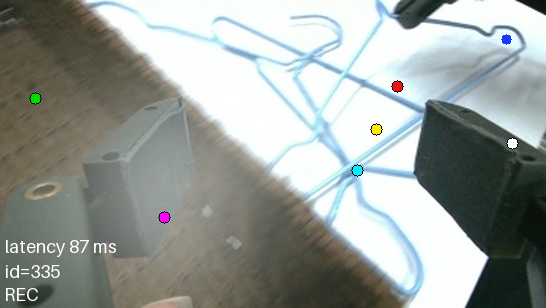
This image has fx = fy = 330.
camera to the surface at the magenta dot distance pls 3.6 inches
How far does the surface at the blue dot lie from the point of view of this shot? 16.1 inches
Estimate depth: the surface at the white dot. 3.0 inches
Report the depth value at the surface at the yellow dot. 11.8 inches
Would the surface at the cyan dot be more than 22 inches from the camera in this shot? No
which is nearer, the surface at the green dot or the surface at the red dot The surface at the green dot
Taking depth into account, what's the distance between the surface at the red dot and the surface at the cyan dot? 4.8 inches
